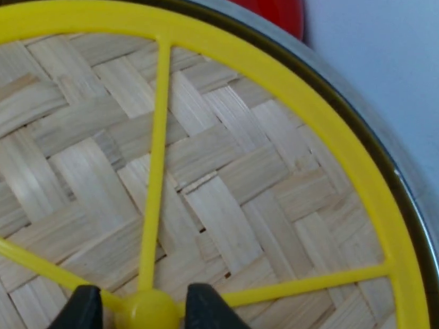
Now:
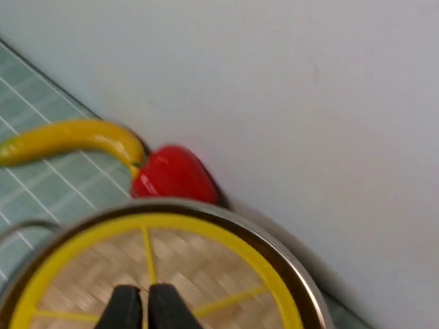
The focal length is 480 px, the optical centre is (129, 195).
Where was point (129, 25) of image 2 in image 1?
out of view
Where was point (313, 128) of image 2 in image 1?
out of view
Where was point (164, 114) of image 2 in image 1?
out of view
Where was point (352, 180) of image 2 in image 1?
out of view
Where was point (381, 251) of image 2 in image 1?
out of view
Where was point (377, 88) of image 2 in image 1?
out of view
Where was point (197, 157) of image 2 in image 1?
out of view
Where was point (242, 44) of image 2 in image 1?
out of view
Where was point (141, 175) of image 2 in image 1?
out of view
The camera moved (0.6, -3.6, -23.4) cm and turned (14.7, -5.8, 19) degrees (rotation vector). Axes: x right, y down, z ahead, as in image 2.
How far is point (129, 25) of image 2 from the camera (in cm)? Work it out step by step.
Same point in image 1: out of view, so can't triangulate
Estimated depth ≈ 41.0 cm
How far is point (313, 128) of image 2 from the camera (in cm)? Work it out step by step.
Same point in image 1: out of view, so can't triangulate
Estimated depth ≈ 32.6 cm
